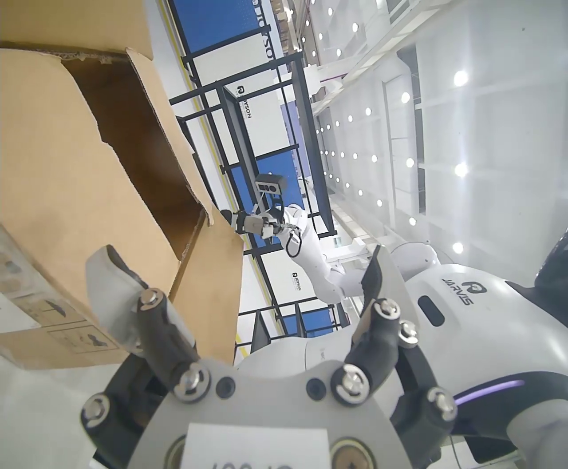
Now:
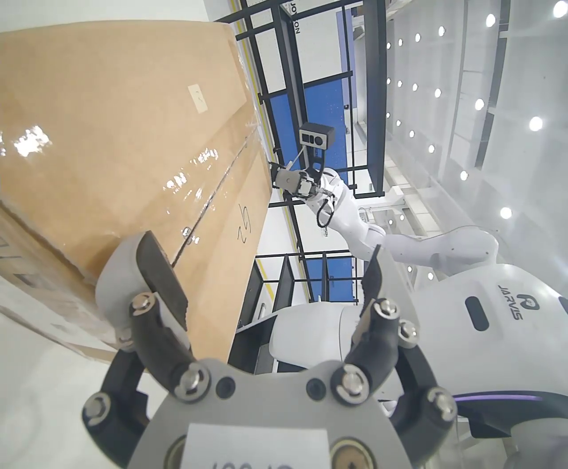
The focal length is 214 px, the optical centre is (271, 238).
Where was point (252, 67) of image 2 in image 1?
[215, 145]
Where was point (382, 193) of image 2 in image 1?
[336, 233]
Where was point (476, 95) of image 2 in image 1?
[406, 156]
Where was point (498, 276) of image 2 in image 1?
[441, 272]
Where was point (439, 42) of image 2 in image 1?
[368, 120]
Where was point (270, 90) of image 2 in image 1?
[230, 162]
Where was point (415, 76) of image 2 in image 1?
[353, 147]
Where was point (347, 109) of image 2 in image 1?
[300, 177]
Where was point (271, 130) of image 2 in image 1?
[234, 195]
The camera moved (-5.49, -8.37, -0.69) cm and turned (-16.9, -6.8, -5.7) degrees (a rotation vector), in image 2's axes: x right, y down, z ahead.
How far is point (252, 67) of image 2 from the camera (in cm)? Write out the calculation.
Match in image 1: (215, 145)
Lens distortion: too large to triangulate
Depth by eye ≈ 252.3 cm
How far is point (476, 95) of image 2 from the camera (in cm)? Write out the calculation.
Match in image 1: (406, 156)
Lens distortion: too large to triangulate
Depth by eye ≈ 350.9 cm
